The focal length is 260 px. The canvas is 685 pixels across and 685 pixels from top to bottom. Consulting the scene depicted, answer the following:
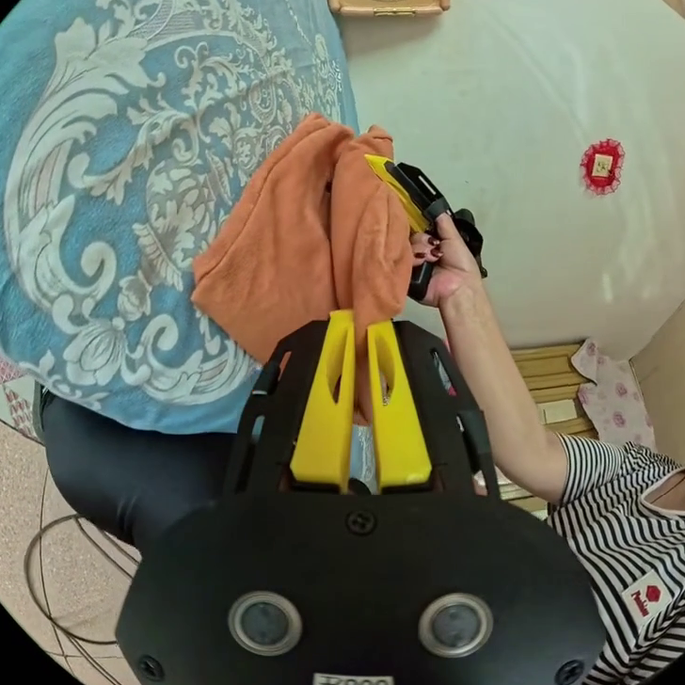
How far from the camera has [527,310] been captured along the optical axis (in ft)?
6.462

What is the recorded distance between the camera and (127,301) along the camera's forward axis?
0.134m

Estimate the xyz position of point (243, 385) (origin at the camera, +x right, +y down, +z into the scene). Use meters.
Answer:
(-0.096, 0.042, 0.244)

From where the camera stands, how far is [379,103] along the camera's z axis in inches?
35.66

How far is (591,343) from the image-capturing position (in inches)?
84.50

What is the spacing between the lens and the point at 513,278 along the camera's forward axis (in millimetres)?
1696

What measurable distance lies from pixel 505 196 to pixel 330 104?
1.162 m

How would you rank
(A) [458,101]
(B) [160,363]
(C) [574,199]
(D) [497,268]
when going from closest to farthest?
(B) [160,363]
(A) [458,101]
(C) [574,199]
(D) [497,268]

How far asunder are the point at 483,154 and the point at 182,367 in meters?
1.547

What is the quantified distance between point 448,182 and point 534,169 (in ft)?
1.722

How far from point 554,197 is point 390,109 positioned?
1.102m

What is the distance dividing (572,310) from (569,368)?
2.259 feet

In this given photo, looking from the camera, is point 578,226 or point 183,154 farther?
point 578,226

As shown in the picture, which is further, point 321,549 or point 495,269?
point 495,269

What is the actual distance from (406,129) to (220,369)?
136.6 cm

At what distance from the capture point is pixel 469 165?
1.091m

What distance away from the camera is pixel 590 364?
6.722 feet

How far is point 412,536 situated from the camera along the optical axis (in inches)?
1.83

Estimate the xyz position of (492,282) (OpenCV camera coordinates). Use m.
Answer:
(1.136, -0.442, 1.765)

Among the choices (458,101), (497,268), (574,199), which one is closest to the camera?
(458,101)

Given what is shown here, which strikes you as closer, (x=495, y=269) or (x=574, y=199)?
(x=574, y=199)

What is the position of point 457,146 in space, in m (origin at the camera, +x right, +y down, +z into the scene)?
(0.571, -0.982, 1.018)

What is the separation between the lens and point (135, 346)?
0.144m
